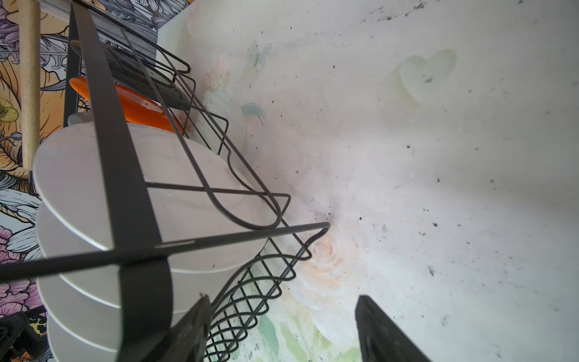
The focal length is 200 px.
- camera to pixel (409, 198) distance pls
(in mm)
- Somewhere near 151mm.
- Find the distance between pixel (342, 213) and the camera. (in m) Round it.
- Approximately 0.19m.
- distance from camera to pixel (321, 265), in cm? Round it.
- I'd say 20cm.
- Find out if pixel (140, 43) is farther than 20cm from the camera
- yes
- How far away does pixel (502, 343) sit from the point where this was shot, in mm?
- The camera is 120mm from pixel (502, 343).
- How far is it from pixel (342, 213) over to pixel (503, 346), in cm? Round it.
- It comes to 12cm.
